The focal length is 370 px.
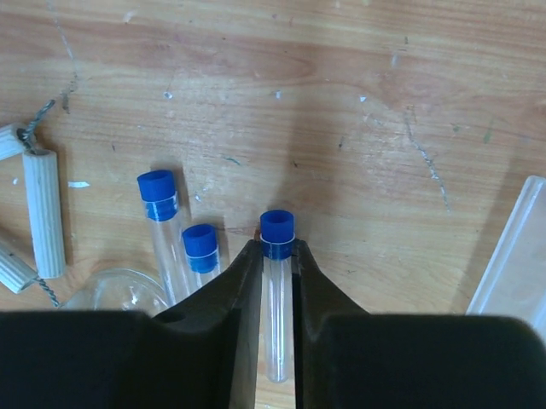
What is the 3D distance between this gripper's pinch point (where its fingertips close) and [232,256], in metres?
0.021

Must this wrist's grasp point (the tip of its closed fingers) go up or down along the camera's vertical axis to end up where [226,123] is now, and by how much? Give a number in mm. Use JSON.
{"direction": "up", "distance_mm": 48}

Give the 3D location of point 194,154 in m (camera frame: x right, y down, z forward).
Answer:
(-0.030, -0.019, 0.140)

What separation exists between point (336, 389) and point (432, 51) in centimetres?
11.9

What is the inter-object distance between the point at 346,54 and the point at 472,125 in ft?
0.167

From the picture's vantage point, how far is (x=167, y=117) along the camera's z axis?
0.136 metres

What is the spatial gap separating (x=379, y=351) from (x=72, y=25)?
5.64 inches

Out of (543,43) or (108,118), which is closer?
(543,43)

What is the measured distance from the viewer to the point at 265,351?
0.170 m

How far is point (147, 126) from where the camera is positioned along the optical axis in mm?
138

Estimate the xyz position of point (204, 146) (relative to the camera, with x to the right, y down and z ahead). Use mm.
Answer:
(-25, -22, 139)

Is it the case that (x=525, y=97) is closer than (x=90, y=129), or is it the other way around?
(x=525, y=97)

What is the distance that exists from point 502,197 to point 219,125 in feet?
0.358

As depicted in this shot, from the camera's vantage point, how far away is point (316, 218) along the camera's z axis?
145 millimetres

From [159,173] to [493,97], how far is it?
0.403ft

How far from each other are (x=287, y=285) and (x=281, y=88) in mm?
76

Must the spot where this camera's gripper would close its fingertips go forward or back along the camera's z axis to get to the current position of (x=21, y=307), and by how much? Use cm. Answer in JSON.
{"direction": "forward", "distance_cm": 3.1}

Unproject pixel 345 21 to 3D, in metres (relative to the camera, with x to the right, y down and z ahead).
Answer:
(0.024, -0.059, 0.117)

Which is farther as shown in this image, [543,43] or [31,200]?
[31,200]

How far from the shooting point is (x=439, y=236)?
14.2 centimetres

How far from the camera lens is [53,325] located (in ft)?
0.114

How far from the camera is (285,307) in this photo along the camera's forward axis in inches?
6.06

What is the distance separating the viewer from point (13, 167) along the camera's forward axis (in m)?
0.151

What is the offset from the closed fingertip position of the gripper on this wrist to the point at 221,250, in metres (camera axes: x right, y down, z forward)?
(-0.024, 0.000, 0.006)

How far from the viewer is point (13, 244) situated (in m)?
0.164
